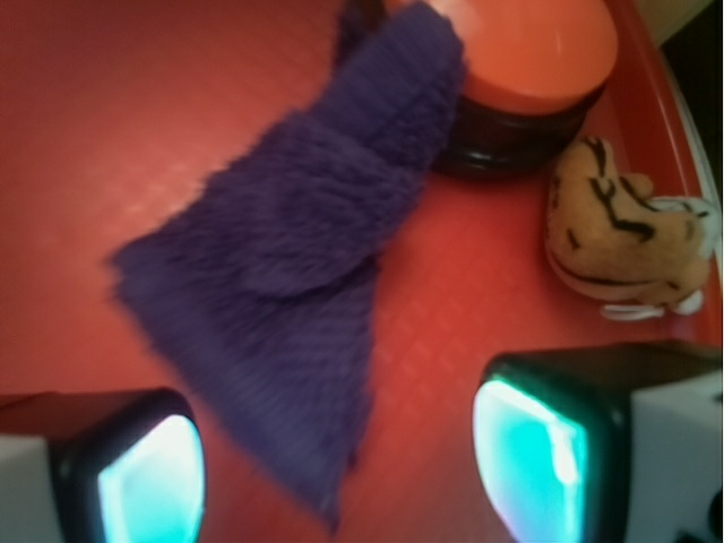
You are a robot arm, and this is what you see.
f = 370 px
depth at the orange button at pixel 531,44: 9 cm
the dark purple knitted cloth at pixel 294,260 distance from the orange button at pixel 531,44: 8 cm
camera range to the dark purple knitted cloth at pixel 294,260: 9 cm
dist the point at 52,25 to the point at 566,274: 18 cm
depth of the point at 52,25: 11 cm
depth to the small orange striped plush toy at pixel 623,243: 8 cm
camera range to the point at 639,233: 8 cm
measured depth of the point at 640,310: 11 cm
